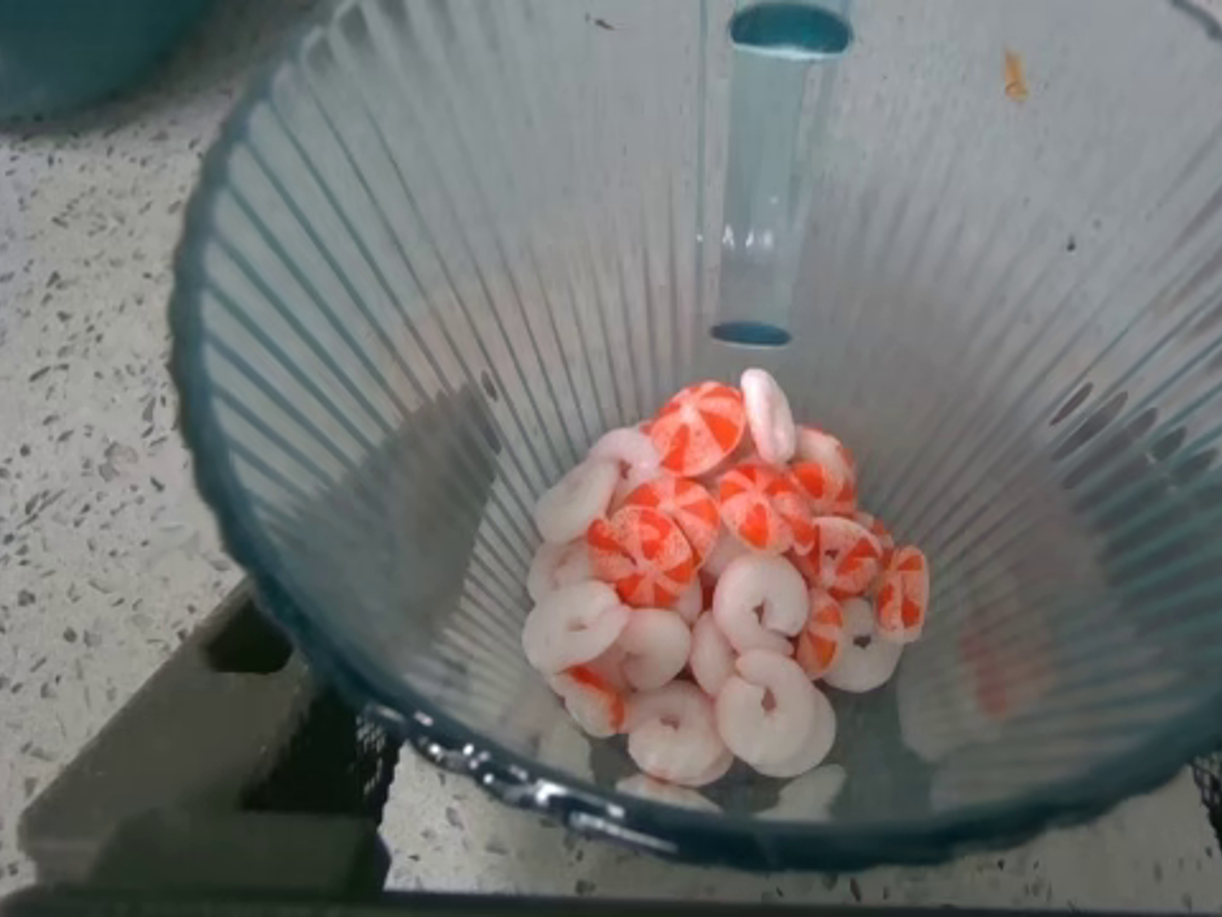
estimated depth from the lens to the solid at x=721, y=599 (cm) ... 12.1
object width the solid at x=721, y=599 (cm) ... 1.4
